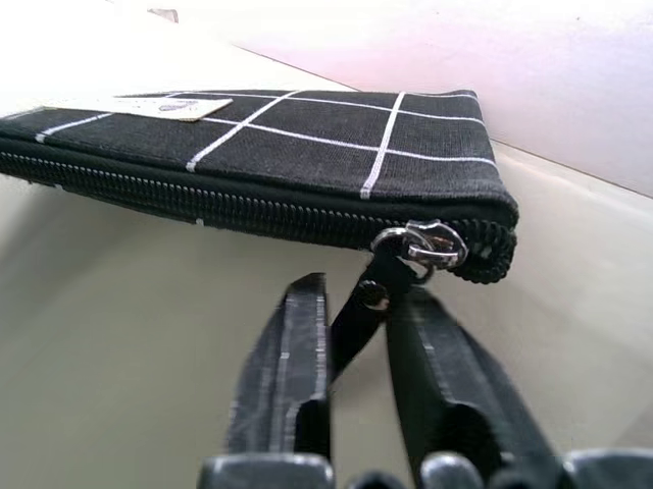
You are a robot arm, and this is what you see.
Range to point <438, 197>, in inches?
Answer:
3.3 in.
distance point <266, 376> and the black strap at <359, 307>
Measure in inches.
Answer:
1.2 in.
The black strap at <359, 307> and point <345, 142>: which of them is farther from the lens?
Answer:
Point <345, 142>.
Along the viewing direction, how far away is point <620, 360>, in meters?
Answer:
0.113 m.
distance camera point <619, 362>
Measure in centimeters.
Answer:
11.3 cm.
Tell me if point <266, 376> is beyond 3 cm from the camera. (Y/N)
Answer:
Y.
